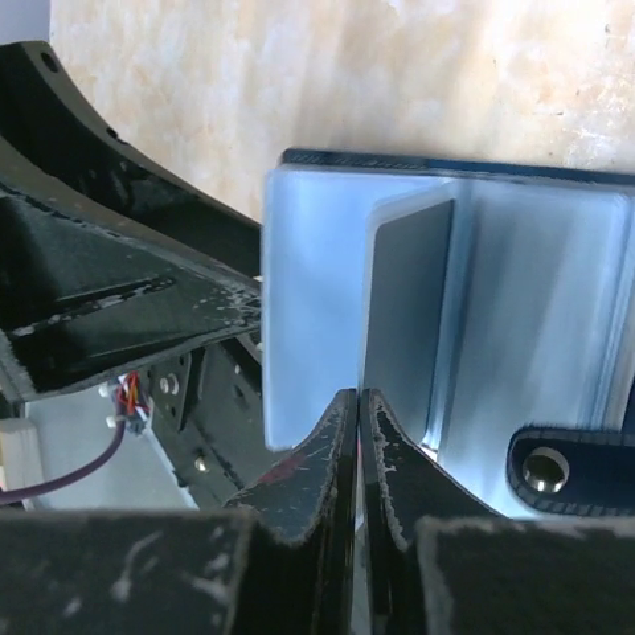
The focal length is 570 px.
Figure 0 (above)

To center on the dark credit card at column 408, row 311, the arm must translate right.
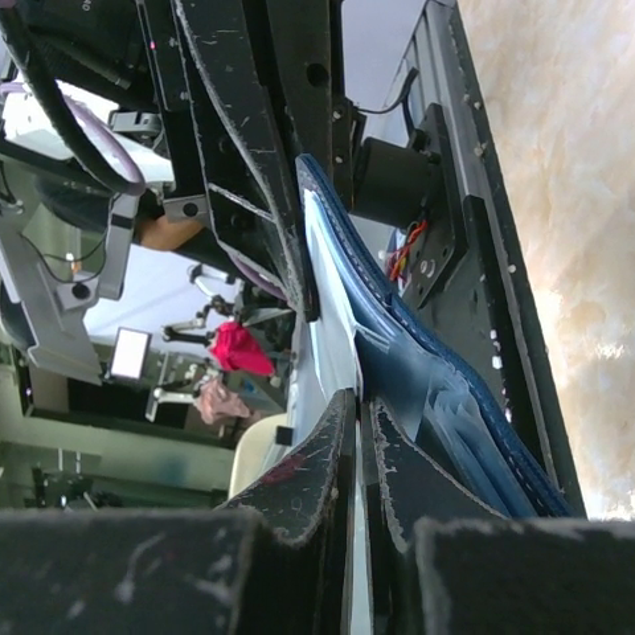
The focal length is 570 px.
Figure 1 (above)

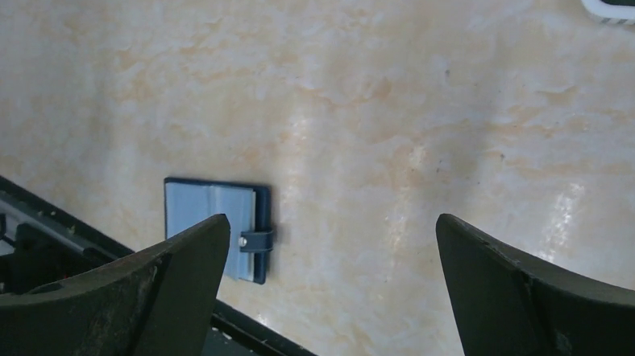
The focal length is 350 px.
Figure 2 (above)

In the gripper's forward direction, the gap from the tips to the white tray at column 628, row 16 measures thirteen centimetres.
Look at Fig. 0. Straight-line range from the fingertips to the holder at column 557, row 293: six centimetres.
